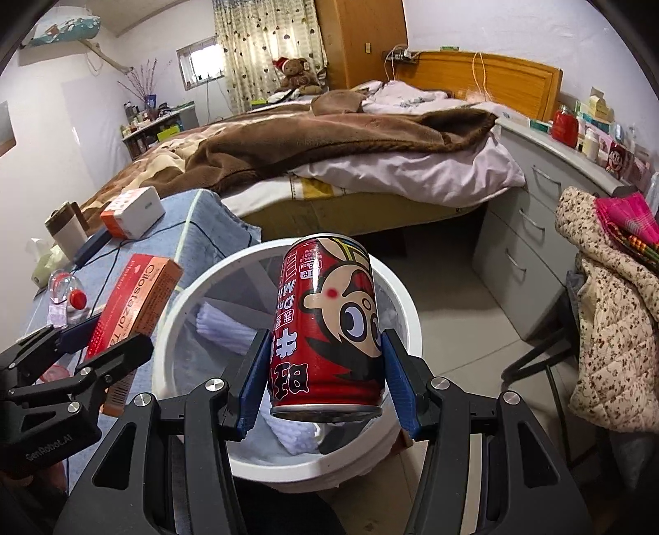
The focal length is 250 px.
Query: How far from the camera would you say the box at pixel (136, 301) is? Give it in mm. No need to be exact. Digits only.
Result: 124
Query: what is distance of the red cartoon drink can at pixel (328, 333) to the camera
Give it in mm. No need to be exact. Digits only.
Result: 93
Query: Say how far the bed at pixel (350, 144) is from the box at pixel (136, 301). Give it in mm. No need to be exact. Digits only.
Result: 602
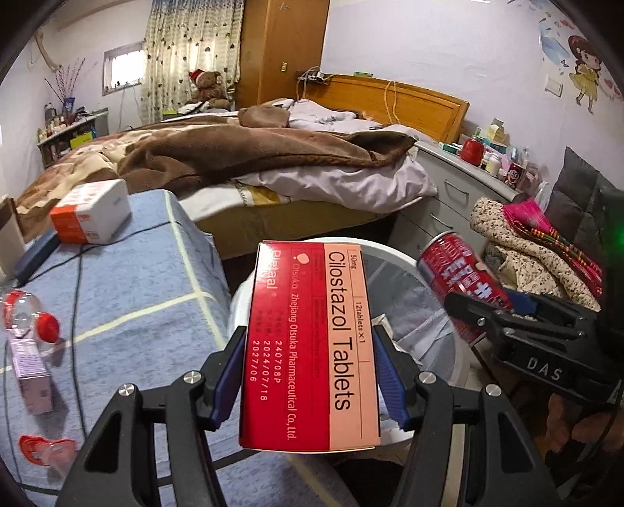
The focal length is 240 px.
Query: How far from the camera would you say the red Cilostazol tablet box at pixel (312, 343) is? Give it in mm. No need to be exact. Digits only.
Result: 104
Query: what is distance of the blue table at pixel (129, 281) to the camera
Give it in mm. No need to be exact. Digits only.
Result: 217
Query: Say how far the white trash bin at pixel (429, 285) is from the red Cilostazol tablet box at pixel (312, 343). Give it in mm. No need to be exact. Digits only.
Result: 120
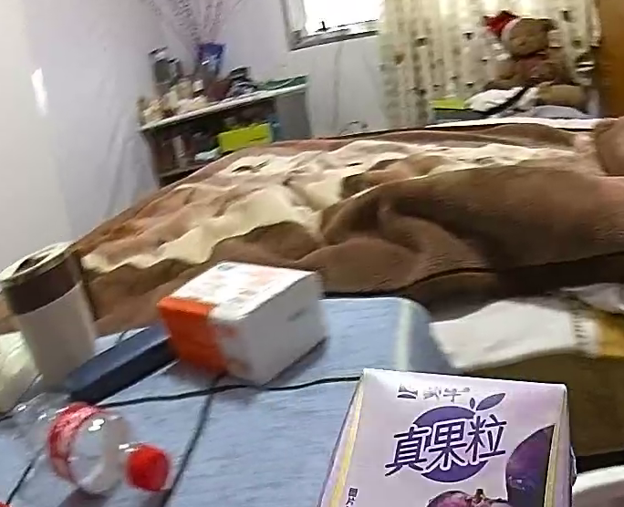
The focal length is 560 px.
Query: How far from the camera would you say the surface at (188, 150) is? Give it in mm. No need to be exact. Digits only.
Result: 2723
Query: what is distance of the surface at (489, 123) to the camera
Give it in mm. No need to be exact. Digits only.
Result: 1813
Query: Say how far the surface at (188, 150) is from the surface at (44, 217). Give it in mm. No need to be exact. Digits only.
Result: 914
